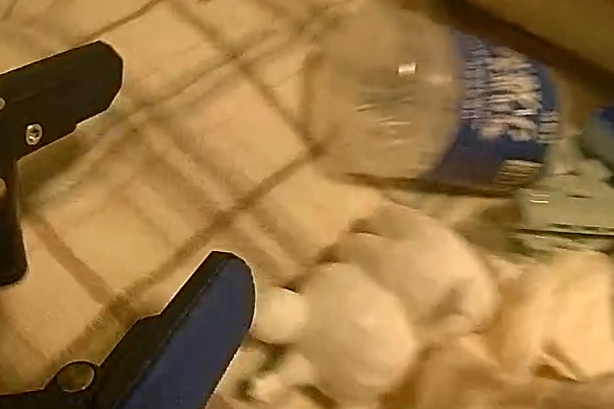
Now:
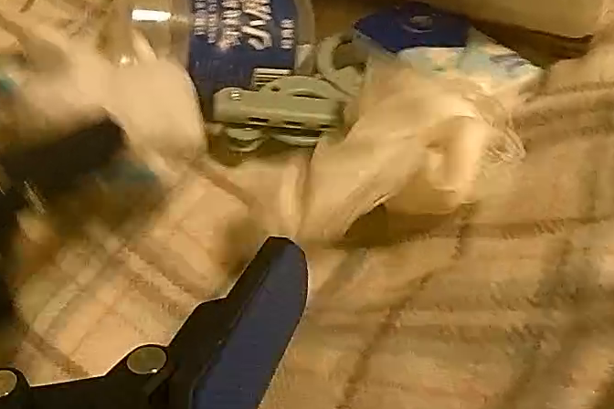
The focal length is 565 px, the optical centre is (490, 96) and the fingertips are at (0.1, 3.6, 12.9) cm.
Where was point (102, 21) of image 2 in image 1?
[306, 40]
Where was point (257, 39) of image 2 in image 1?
[518, 130]
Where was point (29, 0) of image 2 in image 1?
out of view
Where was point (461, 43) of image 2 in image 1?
out of view
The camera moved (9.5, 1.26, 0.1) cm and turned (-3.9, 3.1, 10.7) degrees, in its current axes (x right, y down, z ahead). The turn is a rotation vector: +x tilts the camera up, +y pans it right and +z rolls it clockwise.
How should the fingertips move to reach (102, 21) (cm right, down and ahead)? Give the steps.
Same point in image 1: (306, 40)
Lens distortion: too large to triangulate
Estimated depth ~ 22.7 cm
Right of the camera ~ -19.0 cm
Down from the camera ~ -3.7 cm
Offset = (right, down, depth) - fingertips = (-19.0, -3.7, 22.7) - (0.1, 3.6, 12.9) = (-19.1, -7.3, 9.8) cm
Would the fingertips close on that exact spot? no
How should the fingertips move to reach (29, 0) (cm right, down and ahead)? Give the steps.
Same point in image 1: out of view, so can't triangulate
Estimated depth ~ 21.6 cm
Right of the camera ~ -23.8 cm
Down from the camera ~ -4.9 cm
Offset = (right, down, depth) - fingertips = (-23.8, -4.9, 21.6) - (0.1, 3.6, 12.9) = (-23.9, -8.5, 8.7) cm
Would the fingertips close on that exact spot? no
